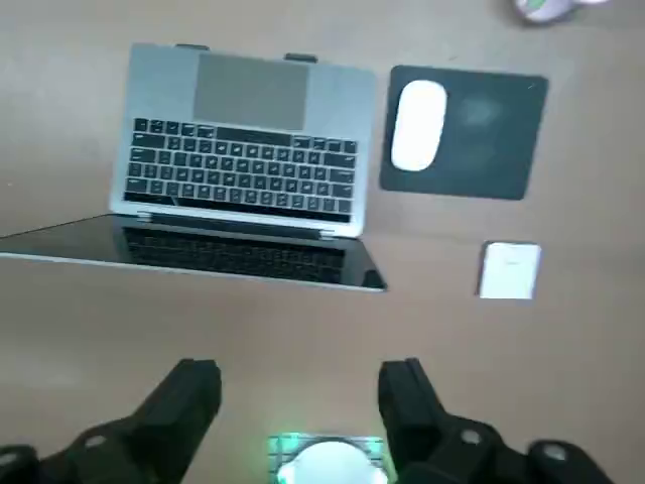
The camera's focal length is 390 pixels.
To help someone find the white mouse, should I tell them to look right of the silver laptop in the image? Yes
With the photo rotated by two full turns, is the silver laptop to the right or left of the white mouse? Left
